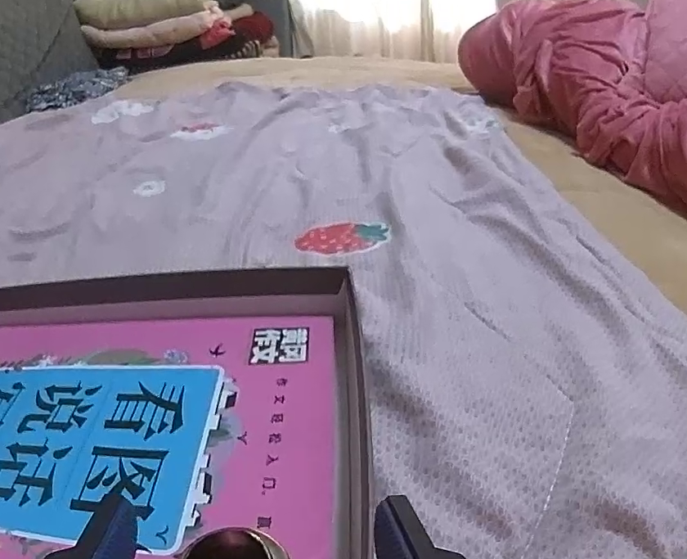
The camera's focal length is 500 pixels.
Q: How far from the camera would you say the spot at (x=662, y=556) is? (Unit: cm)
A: 16.0
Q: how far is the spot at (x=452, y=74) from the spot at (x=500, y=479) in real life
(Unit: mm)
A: 1298
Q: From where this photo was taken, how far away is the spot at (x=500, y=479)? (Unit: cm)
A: 20.0
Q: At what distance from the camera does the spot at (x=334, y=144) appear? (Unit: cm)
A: 62.1
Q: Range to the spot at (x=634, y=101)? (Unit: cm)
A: 63.1
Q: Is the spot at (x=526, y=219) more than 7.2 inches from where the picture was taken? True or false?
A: true
